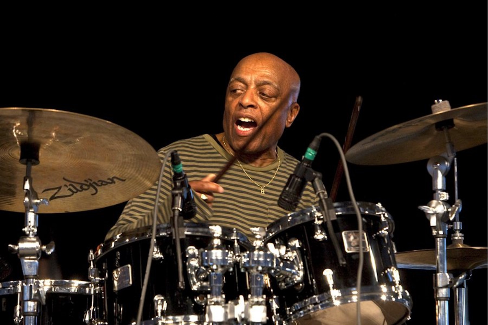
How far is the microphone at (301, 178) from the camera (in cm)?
401.2
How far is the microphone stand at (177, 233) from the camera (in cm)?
398.6
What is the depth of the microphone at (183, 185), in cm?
403.1
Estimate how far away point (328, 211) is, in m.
4.01
